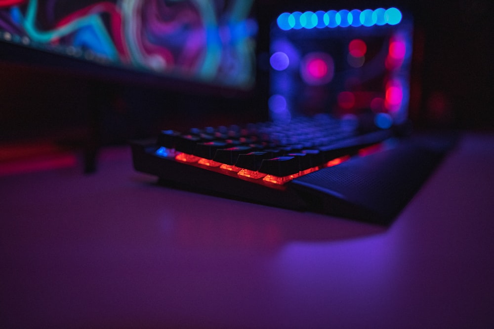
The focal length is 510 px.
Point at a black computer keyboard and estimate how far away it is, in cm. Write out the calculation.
Location: (292, 166)
Endpoints: (134, 154), (426, 176)
Size in the image = √((426 − 134)² + (176 − 154)²) = 293 px
Real size ≈ 23.0 cm
Depth = focal length × real size ÷ size in the image = 510 × 23.0 ÷ 293 = 40.0 cm
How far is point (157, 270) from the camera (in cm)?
29.1
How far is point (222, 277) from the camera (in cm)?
28.4
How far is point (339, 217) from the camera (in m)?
0.358
